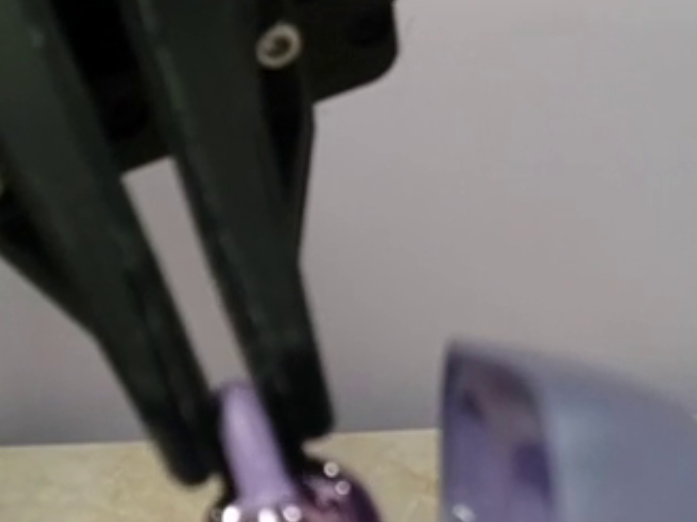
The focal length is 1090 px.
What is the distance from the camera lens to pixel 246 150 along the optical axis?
9.9cm

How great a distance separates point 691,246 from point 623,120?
0.128 meters

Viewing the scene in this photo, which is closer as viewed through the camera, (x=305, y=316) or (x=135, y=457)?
(x=305, y=316)

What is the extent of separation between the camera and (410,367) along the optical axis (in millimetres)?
865

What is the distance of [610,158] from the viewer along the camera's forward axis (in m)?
0.858

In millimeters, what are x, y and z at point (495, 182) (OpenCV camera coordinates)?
(114, -61, 841)

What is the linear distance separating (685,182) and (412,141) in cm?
23.8

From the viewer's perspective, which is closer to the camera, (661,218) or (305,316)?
(305,316)

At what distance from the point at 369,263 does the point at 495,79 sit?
0.556ft

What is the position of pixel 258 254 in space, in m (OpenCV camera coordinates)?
(-0.008, -0.001, 0.095)

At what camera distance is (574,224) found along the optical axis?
0.865 m

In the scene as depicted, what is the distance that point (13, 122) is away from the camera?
0.099 metres

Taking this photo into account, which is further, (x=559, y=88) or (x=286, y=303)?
(x=559, y=88)

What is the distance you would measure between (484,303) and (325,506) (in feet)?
2.565

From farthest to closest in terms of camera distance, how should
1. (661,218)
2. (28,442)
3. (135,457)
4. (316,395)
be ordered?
1. (661,218)
2. (28,442)
3. (135,457)
4. (316,395)

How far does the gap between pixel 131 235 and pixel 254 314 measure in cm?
1.4

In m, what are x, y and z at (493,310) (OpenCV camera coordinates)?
(0.116, 0.039, 0.868)

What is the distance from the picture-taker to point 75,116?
3.95 inches

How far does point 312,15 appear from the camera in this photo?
160 millimetres

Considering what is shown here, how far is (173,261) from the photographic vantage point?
80.0cm

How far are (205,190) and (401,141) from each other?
726 millimetres

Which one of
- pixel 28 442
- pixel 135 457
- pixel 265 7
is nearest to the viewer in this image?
pixel 265 7

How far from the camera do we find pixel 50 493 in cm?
68.9
